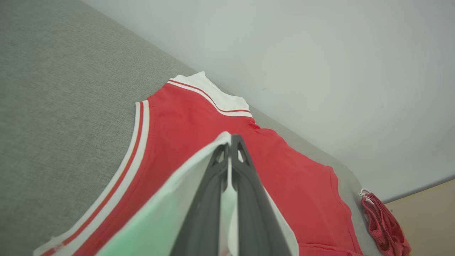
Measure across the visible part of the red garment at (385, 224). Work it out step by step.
Physical size ~ 6.7 cm
Edge pixels: (370, 233), (396, 219)
Size in the image = sqrt((396 - 370)**2 + (233 - 219)**2) = 30 px
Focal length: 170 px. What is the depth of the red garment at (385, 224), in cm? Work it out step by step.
Distance from the camera = focal length * physical size / size in the image = 170 * 6.7 / 30 = 38.0 cm
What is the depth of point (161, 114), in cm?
20.6
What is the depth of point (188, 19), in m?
0.410
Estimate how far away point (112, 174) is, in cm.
14.3
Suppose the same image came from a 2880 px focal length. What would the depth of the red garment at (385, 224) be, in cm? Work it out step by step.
Distance from the camera = focal length * physical size / size in the image = 2880 * 6.7 / 30 = 643.2 cm
